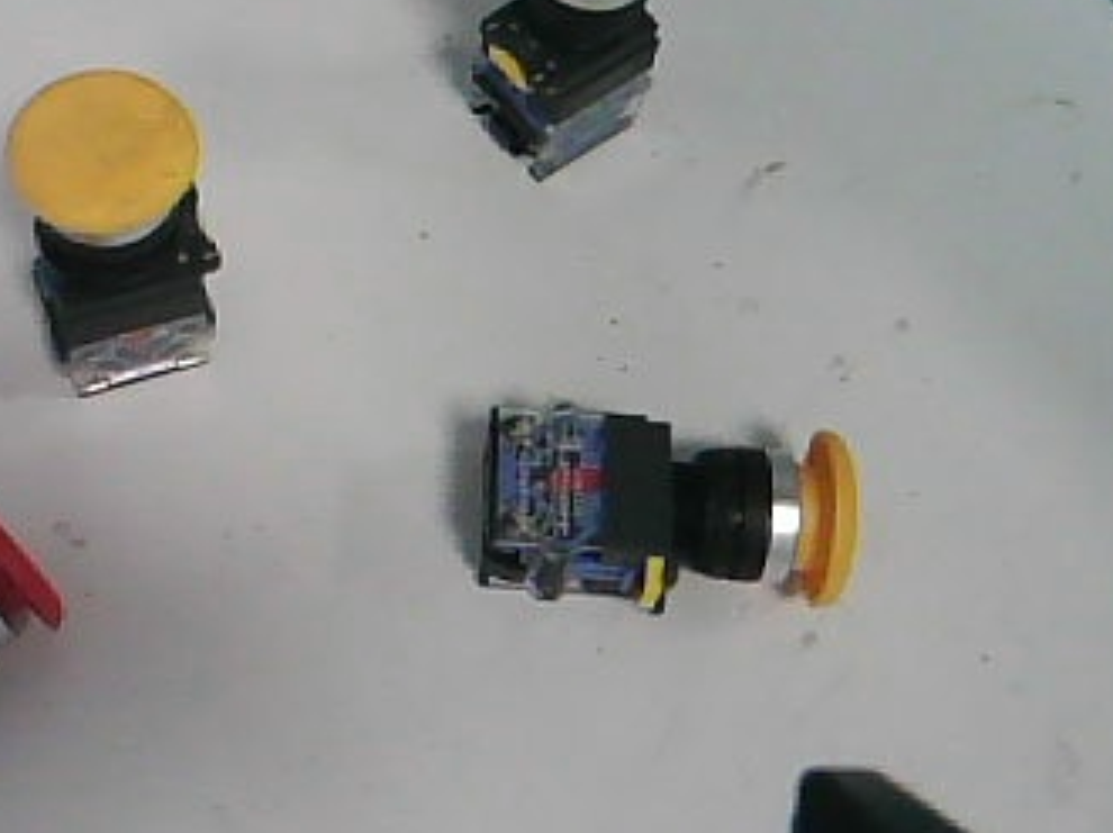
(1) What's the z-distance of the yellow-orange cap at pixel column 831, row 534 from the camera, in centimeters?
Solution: It's roughly 34 cm from the lens.
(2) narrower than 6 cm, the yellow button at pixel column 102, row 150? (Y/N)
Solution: Y
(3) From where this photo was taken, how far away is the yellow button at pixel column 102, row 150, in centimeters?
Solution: Depth: 32 cm.
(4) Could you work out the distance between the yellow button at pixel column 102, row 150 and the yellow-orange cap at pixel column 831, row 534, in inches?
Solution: Estimated: 7 in.
